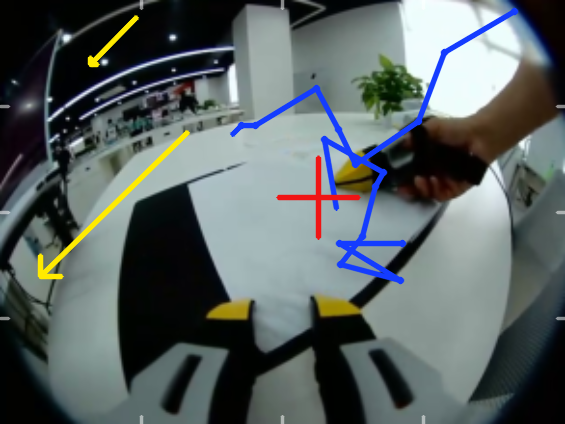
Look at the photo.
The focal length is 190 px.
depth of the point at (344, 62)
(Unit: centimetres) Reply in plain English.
Roughly 217.4 cm.
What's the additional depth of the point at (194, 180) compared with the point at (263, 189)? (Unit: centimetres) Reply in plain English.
About 6.3 cm further away.
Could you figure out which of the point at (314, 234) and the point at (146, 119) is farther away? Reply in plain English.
Looks like the point at (146, 119).
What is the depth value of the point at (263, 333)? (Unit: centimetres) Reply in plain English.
I'd estimate 10.4 cm.
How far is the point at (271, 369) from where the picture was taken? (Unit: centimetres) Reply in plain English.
Looks like 8.5 cm.
